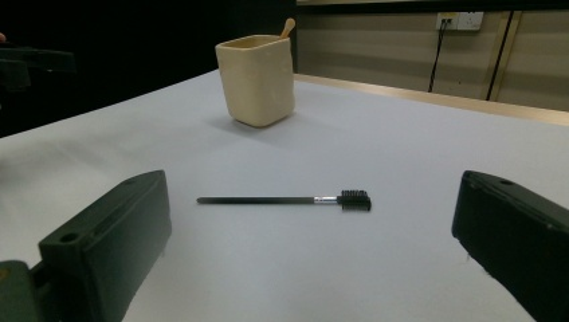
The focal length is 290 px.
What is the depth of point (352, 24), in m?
1.519
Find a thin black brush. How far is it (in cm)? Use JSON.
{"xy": [285, 200], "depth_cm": 27.3}
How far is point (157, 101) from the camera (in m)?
0.576
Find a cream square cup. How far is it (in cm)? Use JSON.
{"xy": [258, 79], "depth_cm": 37.4}
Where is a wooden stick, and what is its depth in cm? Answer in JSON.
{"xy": [287, 27], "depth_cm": 38.4}
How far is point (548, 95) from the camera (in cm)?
118.1
